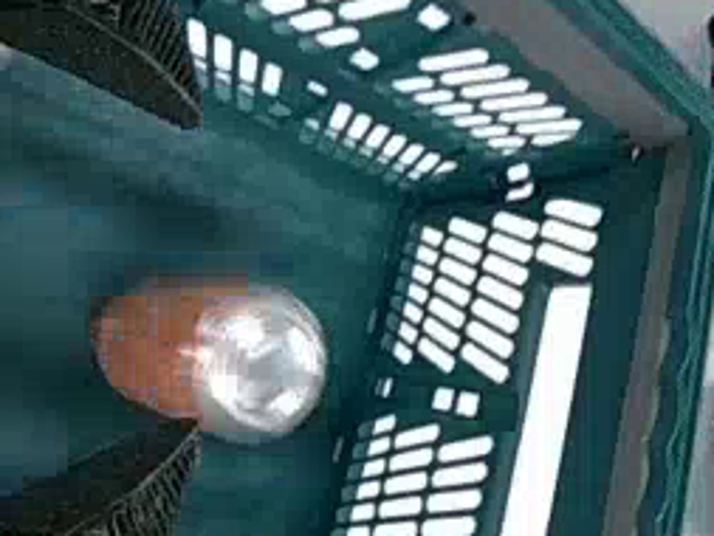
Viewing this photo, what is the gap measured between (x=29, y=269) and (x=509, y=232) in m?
0.259

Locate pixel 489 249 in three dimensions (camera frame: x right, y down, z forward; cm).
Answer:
(8.1, -1.1, 36.4)

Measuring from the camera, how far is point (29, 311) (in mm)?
339

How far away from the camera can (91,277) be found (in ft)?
1.158

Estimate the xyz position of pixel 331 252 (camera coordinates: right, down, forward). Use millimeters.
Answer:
(-16, -11, 426)

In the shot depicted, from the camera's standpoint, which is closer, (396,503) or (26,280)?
(26,280)

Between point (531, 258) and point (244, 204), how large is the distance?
0.599 feet

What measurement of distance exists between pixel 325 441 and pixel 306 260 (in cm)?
12.3

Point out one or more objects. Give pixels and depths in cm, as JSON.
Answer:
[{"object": "orange bottle", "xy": [159, 348], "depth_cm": 28.5}]

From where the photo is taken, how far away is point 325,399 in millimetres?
421

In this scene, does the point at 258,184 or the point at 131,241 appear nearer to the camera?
the point at 131,241

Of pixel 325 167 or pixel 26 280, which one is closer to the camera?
pixel 26 280

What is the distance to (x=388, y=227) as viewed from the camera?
447mm

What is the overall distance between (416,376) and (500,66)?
0.207 meters

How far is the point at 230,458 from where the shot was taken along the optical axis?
0.388 m

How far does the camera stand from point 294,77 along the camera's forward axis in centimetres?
32.3

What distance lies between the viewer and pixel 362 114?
1.120ft

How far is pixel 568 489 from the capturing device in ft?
0.856
